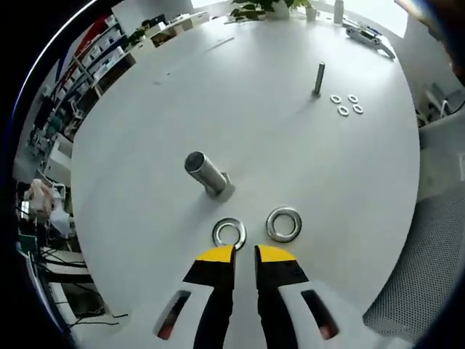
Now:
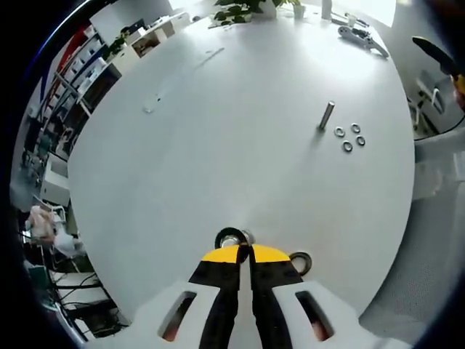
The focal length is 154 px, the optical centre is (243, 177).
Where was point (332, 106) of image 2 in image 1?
[322, 67]
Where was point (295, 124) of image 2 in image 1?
[290, 90]
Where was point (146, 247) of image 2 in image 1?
[125, 199]
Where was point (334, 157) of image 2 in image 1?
[329, 121]
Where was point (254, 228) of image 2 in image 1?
[236, 177]
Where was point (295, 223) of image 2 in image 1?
[283, 175]
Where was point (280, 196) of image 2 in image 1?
[268, 146]
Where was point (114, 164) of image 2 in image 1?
[117, 128]
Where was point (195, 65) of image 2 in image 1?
[205, 49]
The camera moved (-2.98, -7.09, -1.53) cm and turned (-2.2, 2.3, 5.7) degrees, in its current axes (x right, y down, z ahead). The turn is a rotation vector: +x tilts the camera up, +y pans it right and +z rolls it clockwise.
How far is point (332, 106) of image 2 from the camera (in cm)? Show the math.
In image 1: (322, 67)
Lens distortion: too large to triangulate
Estimated depth ≈ 16.0 cm
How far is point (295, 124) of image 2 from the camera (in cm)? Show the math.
In image 1: (290, 90)
Lens distortion: too large to triangulate
Estimated depth ≈ 22.3 cm
